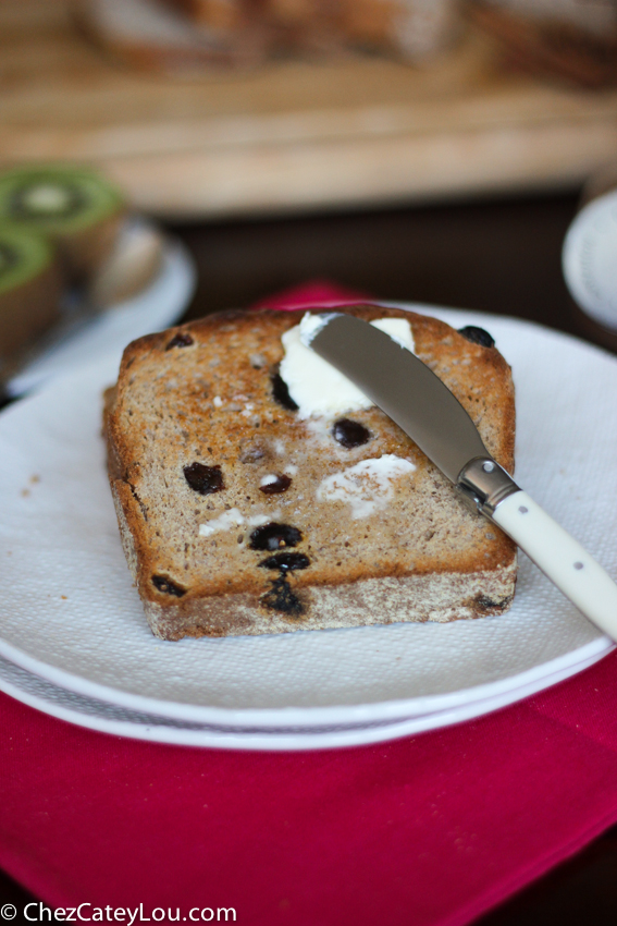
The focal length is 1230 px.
depth at the pat of butter seen at (323, 376) (inches) ... 12
measured depth of the metal ferrule of knife seen at (484, 485) (inches) ... 11
